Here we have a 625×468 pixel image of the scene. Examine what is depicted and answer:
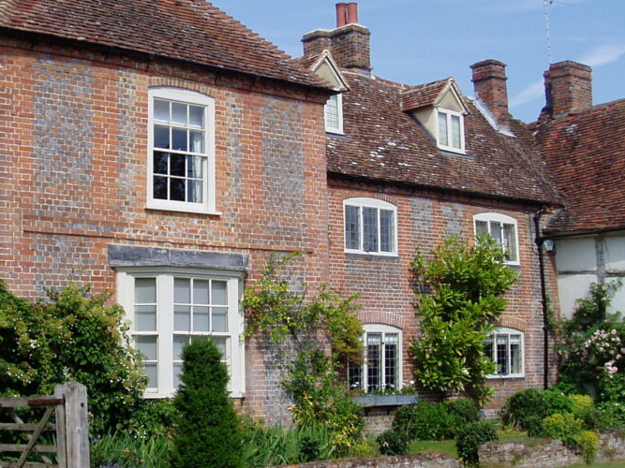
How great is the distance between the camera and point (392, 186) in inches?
921

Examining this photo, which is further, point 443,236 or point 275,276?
point 443,236

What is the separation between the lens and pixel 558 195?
2864 centimetres

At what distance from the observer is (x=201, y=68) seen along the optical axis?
17439 mm

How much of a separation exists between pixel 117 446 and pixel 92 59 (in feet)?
20.6

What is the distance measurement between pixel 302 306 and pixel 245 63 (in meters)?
4.55

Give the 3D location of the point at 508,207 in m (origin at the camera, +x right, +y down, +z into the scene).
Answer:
(5.05, -0.69, 26.50)

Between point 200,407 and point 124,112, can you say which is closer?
point 200,407

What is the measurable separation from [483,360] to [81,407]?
489 inches

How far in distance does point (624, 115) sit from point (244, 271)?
680 inches

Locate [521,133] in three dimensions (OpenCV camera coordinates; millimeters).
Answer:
(6421, -3109, 31667)

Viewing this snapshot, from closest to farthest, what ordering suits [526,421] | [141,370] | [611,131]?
[141,370] → [526,421] → [611,131]

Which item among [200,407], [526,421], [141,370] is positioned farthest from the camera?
[526,421]

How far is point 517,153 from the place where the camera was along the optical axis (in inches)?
1160

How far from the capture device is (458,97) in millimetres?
27091

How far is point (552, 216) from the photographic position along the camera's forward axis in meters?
28.0

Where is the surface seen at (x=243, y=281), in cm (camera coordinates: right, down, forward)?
(-122, 83, 1753)

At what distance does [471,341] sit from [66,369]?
11190mm

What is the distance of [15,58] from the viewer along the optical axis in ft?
50.2

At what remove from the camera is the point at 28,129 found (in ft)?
50.1

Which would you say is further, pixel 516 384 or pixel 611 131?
pixel 611 131

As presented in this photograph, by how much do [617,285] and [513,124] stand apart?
7.21 meters

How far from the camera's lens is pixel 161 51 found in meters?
16.8
